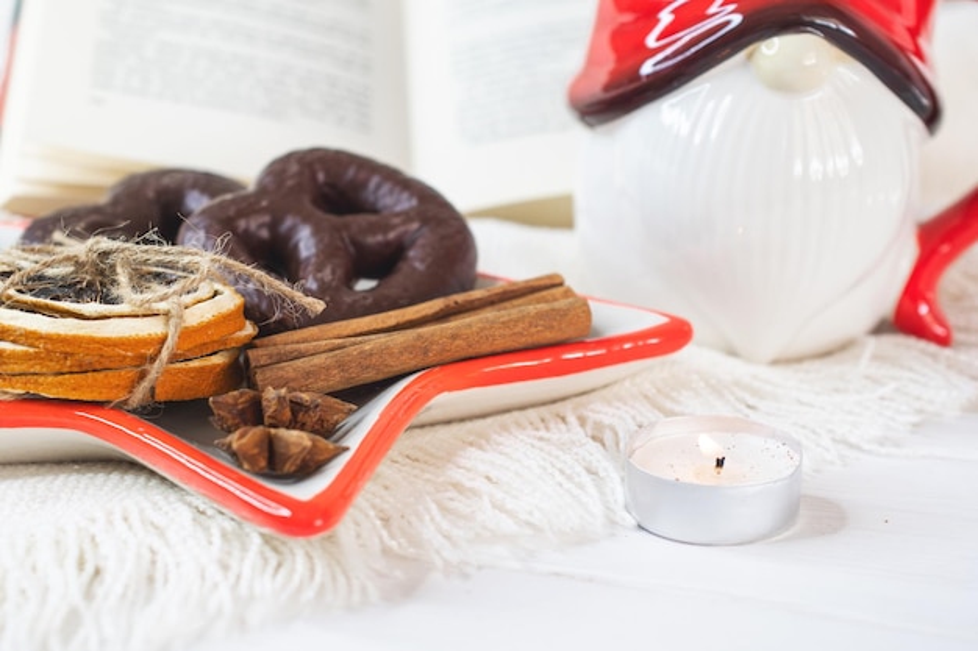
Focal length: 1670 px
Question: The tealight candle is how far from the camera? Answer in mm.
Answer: about 362 mm

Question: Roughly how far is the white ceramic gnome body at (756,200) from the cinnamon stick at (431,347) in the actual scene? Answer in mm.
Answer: about 101 mm

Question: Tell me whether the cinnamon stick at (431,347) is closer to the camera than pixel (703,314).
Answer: yes

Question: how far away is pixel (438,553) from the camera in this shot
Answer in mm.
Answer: about 351 mm

